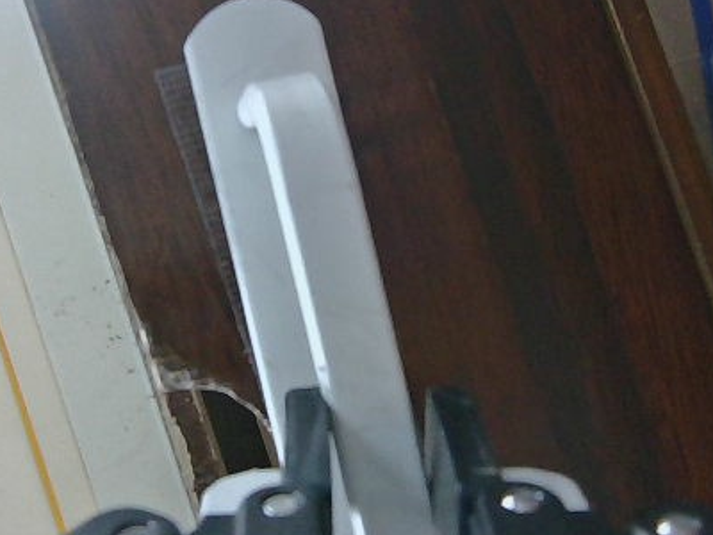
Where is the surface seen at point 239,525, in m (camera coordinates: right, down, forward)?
(-0.015, 0.032, 0.107)

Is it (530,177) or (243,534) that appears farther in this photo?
(530,177)

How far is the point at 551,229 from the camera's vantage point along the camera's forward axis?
0.288m

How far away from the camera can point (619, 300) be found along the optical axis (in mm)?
292

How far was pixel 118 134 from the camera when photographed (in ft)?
0.554

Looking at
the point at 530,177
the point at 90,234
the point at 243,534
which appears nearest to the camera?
the point at 243,534

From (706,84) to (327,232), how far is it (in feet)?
0.628

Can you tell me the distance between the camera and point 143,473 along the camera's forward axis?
0.265 m

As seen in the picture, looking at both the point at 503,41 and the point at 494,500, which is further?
the point at 503,41

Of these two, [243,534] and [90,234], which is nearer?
[243,534]

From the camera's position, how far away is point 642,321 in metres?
0.293

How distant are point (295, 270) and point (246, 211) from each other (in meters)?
0.023

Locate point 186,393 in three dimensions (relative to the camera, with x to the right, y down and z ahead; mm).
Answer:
(-53, 39, 262)

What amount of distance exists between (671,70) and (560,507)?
0.228 metres

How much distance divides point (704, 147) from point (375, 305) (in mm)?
194

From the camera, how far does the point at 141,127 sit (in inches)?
6.67

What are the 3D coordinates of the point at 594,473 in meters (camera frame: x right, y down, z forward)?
(0.080, 0.069, 0.288)

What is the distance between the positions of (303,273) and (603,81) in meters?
0.187

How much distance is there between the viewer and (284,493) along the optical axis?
0.370 ft

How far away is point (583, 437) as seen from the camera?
0.288 m

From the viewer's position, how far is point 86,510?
26.2 centimetres

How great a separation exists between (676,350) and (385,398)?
17.8cm

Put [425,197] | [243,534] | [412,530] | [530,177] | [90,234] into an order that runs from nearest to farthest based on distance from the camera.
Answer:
[243,534] → [412,530] → [425,197] → [90,234] → [530,177]
